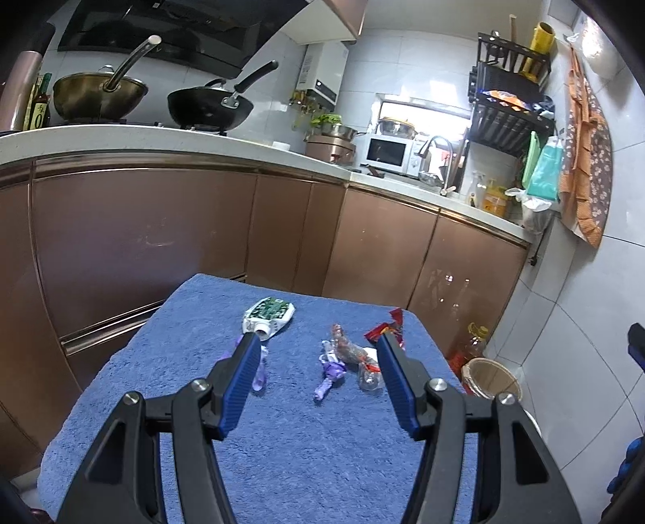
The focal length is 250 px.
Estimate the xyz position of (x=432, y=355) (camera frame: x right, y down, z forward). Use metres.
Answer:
(0.239, 0.178, 0.458)

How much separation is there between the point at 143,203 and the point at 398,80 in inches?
70.31

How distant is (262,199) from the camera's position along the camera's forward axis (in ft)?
2.239

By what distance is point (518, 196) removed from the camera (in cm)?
73.8

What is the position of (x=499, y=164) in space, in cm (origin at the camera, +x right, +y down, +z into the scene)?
(112.4, -66.0, 112.8)

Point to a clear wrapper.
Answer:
[349, 351]

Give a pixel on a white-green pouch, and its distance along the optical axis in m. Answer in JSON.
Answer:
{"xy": [268, 315], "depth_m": 0.450}

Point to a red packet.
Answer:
(387,328)

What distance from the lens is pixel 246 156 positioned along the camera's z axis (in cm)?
55.4

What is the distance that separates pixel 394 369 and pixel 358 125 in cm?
181.1

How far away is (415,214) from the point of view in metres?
1.006

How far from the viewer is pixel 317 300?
23.11 inches

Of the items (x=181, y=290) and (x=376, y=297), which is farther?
(x=376, y=297)

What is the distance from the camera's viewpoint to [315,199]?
0.937m

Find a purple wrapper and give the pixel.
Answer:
(261, 368)

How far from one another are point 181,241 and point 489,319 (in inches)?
47.59

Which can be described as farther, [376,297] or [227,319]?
[376,297]

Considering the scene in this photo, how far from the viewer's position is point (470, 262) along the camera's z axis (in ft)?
3.027

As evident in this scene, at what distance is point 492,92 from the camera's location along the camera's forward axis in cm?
69.3

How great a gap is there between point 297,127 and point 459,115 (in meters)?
1.157

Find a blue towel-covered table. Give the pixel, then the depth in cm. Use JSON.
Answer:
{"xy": [281, 443], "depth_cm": 23.7}

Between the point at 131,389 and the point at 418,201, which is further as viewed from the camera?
the point at 418,201
